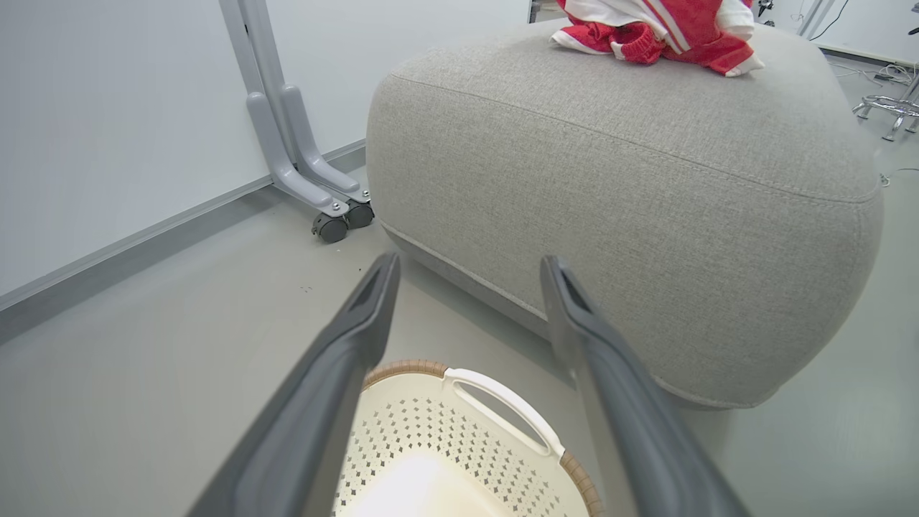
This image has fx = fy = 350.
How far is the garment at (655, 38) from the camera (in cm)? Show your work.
Actual span ≈ 19.7 cm
Endpoints: (552, 38), (748, 38)
Span in the image = 748 - 552 = 196 px
Depth = focal length · actual span / span in the image = 350 · 19.7 / 196 = 35.2 cm
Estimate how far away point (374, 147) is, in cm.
46.7
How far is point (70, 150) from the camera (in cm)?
44.6
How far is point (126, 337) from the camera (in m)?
0.490
